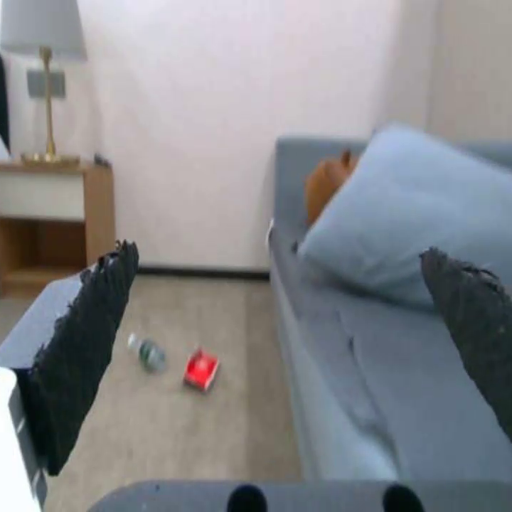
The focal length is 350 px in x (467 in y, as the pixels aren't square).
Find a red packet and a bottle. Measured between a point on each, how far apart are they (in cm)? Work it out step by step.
Red packet: pixel (202, 365), depth ~ 108.1 cm
Bottle: pixel (152, 358), depth ~ 108.3 cm
Gap in the image plane ~ 15.7 cm
Depth gap = 108.3 - 108.1 = 0.2 cm
Total distance = sqrt(gap in the image plane**2 + depth gap**2) = sqrt(15.7**2 + 0.2**2) = 15.7 cm
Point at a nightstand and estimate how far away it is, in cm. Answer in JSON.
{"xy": [52, 212], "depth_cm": 145.6}
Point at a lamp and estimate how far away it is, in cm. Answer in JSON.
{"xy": [36, 27], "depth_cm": 135.2}
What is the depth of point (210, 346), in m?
1.252
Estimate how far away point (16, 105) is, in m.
1.704
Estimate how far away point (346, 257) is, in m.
0.738
